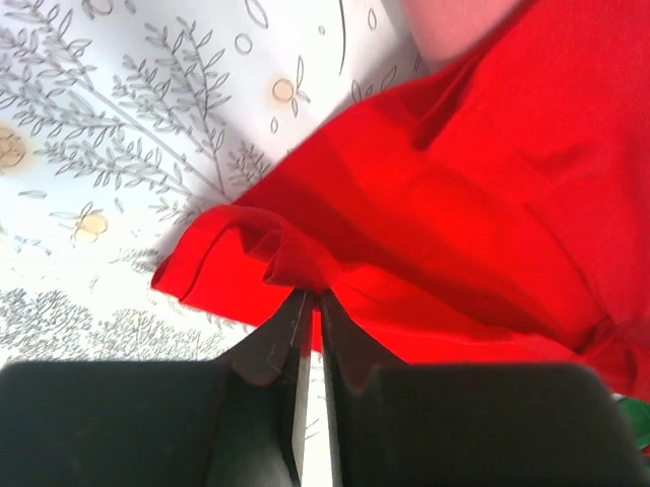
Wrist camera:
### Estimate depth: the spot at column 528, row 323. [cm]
32.7 cm

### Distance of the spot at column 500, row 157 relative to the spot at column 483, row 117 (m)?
0.028 m

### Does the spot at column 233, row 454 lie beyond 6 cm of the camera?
no

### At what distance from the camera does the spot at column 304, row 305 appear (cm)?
12.2 cm

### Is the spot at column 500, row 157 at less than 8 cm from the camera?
no

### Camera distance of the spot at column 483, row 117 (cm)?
14.6 cm

